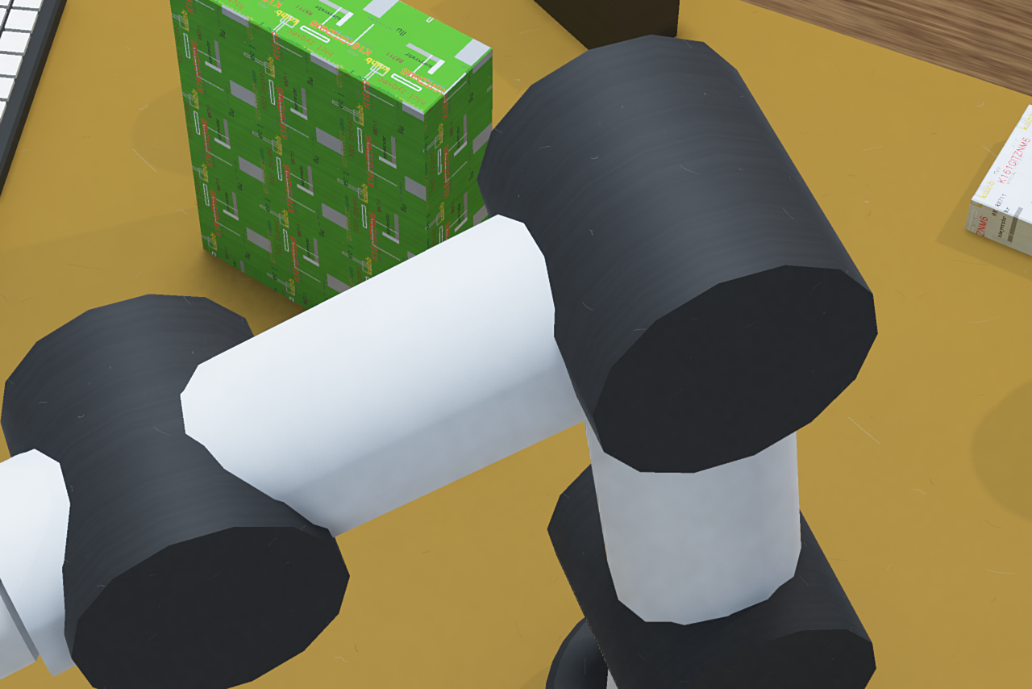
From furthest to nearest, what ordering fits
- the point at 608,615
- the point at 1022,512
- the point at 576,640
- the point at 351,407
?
the point at 1022,512 > the point at 576,640 > the point at 608,615 > the point at 351,407

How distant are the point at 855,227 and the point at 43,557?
620mm

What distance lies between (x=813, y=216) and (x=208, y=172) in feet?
1.752

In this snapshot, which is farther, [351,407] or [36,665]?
[36,665]

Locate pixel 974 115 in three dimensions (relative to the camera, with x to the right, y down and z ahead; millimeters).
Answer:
(269, -134, 1430)

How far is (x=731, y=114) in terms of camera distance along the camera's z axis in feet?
2.809

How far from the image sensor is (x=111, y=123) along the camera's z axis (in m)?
1.418

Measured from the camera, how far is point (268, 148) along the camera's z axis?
1246mm

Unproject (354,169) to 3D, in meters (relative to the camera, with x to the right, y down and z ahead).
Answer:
(-0.080, -0.087, 1.209)

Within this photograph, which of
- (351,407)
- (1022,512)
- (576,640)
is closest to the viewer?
(351,407)

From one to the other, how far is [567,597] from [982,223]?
1.111 ft

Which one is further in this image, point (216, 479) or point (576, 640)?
point (576, 640)

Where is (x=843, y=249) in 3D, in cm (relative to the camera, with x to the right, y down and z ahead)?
(11.4, -3.3, 84.3)

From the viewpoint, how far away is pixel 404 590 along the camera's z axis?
121.6 centimetres

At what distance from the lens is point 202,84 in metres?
1.244

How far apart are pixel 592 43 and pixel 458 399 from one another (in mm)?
626

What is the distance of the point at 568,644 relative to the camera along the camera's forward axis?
1157mm

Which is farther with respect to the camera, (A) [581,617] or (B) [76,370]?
(A) [581,617]

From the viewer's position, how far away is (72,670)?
1.185 m

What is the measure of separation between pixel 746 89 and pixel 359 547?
0.426m

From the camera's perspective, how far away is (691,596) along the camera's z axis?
38.96 inches

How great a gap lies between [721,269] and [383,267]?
472 millimetres

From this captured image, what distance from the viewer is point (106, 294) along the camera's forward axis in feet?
4.383
